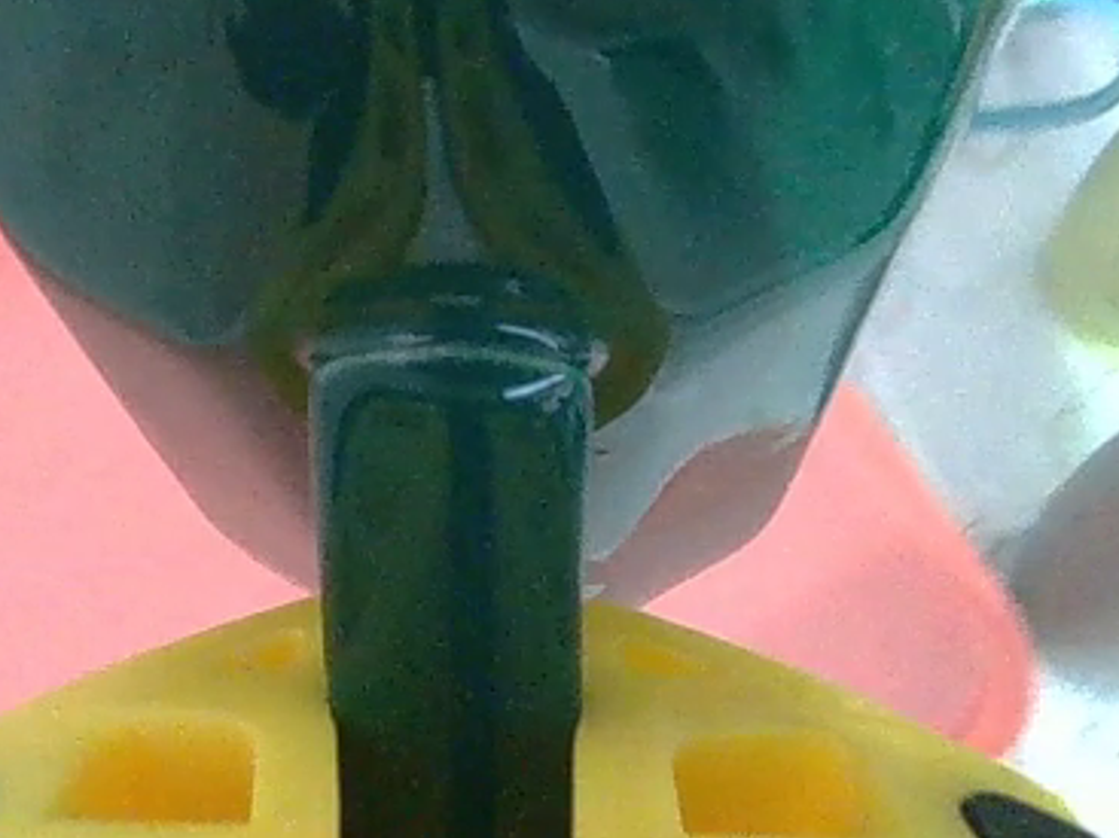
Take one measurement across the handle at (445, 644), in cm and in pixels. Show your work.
True span ≈ 1.4 cm
Edges: (327, 644), (580, 644)
Span in the image = 580 - 327 = 253 px
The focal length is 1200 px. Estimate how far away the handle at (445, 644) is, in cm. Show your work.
Depth = focal length · true span / span in the image = 1200 · 1.4 / 253 = 6.6 cm
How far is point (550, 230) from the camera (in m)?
0.07
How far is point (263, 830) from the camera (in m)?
0.06
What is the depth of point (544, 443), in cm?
6.4
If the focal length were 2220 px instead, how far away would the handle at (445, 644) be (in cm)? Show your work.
Depth = focal length · true span / span in the image = 2220 · 1.4 / 253 = 12.3 cm
